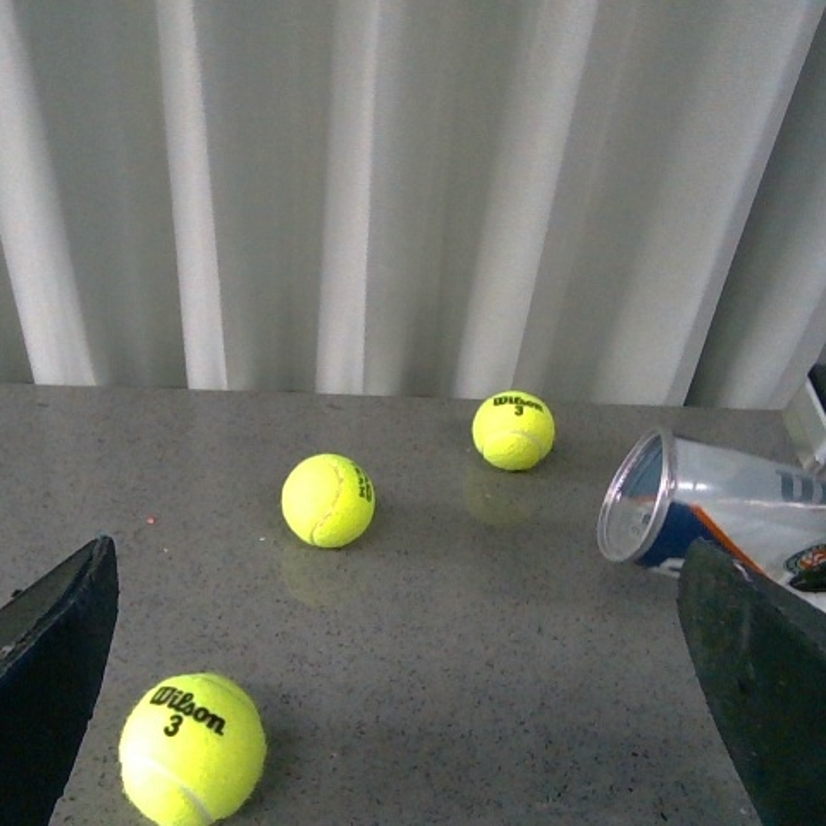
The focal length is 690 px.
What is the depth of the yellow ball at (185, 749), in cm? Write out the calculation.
Real span ≈ 6.7 cm
Edge pixels: (119, 749), (265, 749)
Apparent span = 265 - 119 = 146 px
Depth = focal length × real span / apparent span = 690 × 6.7 / 146 = 31.7 cm
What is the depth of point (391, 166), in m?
0.580
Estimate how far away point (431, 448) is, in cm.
63.3
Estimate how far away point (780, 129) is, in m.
0.592
